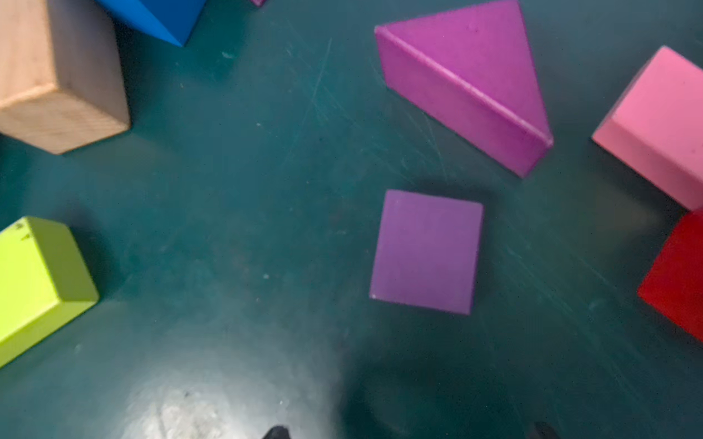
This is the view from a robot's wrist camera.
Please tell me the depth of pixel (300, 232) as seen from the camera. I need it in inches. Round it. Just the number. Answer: 5
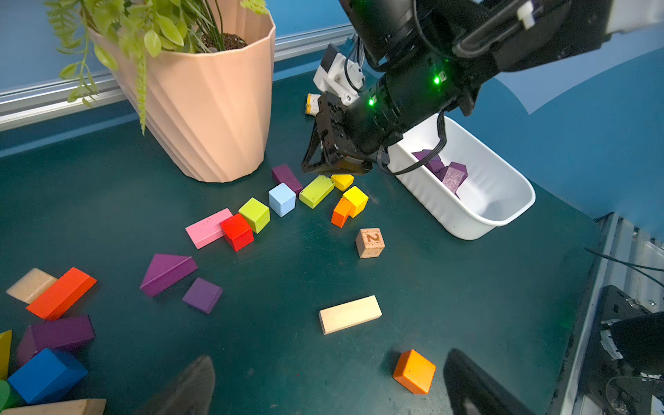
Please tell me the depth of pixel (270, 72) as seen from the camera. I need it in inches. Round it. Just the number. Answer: 12
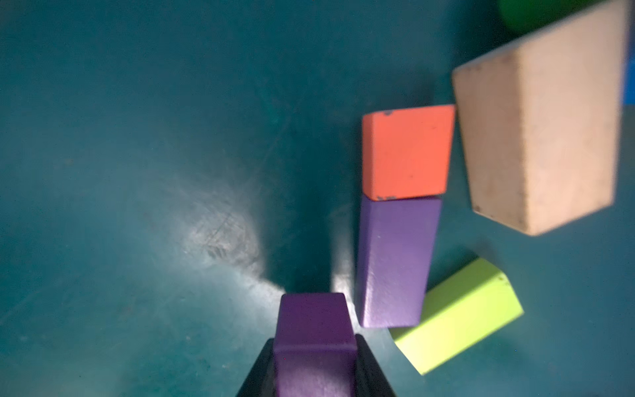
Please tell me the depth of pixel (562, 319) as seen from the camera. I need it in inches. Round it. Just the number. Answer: 5
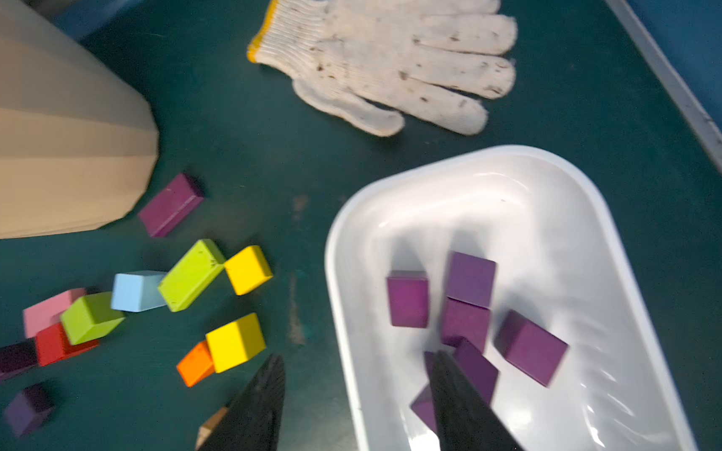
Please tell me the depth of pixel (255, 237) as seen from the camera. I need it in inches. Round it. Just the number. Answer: 10
